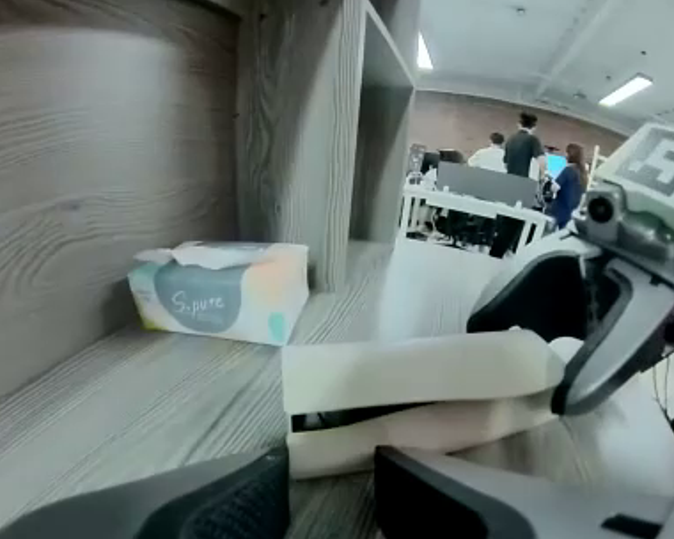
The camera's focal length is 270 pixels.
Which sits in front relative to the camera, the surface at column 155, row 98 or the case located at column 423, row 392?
The case located at column 423, row 392
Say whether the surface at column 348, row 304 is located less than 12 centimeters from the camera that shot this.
No
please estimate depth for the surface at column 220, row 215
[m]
About 0.273 meters
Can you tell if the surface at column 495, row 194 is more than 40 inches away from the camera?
Yes
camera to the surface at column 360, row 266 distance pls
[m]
About 0.356 meters
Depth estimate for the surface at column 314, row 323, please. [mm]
About 216 millimeters
